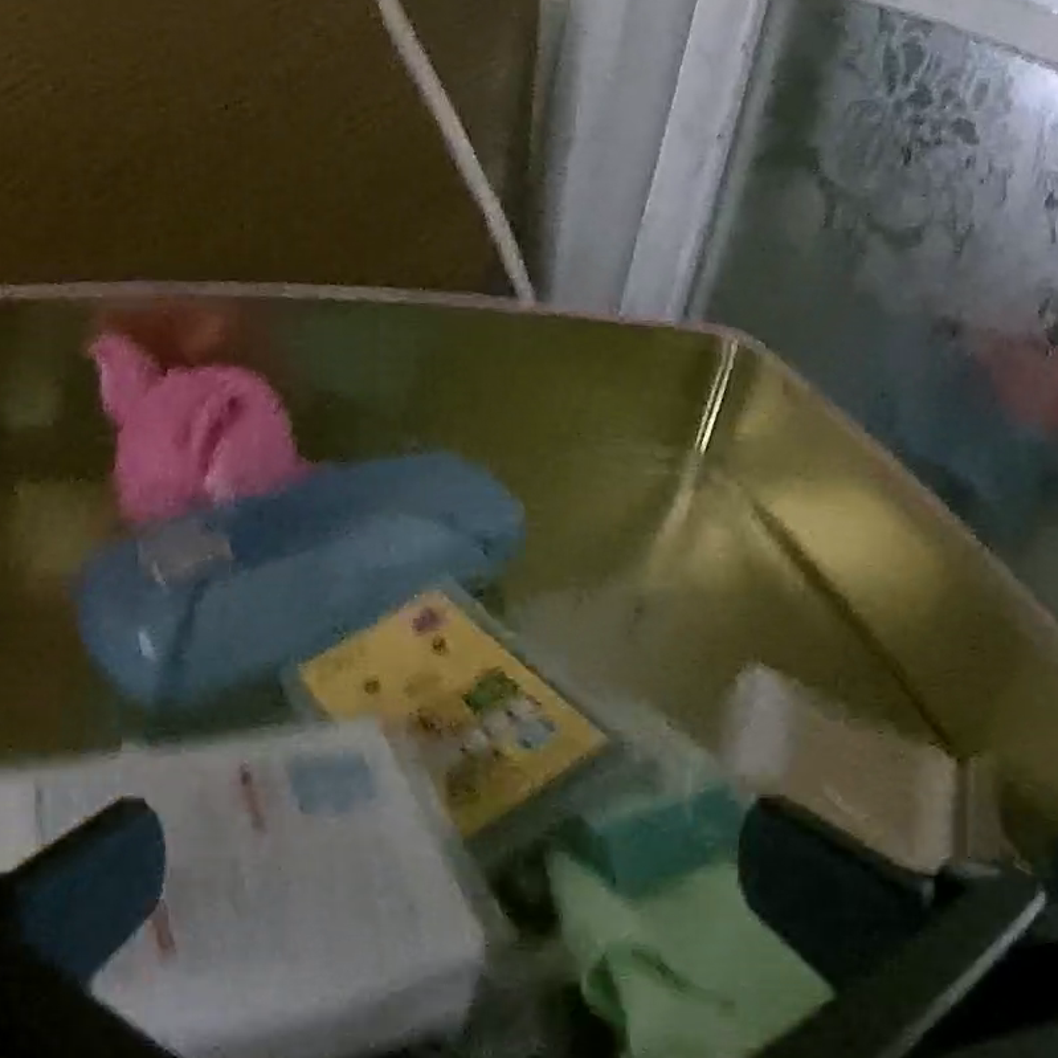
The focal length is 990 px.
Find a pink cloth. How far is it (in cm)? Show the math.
Position in the image: (191, 440)
Edge pixels: (113, 430), (273, 388)
Span in the image = sqrt((273 - 113)**2 + (430 - 388)**2) = 165 px
True span ~ 5.0 cm
Distance from the camera = focal length * true span / span in the image = 990 * 5.0 / 165 = 30.0 cm
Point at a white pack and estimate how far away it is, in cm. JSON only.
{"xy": [297, 890], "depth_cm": 15.1}
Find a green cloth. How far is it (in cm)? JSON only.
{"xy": [681, 983], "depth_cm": 17.1}
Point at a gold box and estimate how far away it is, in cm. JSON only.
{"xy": [721, 453], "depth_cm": 37.7}
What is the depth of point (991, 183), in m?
0.35
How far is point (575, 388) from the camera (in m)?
0.36
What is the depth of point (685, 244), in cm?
47.5
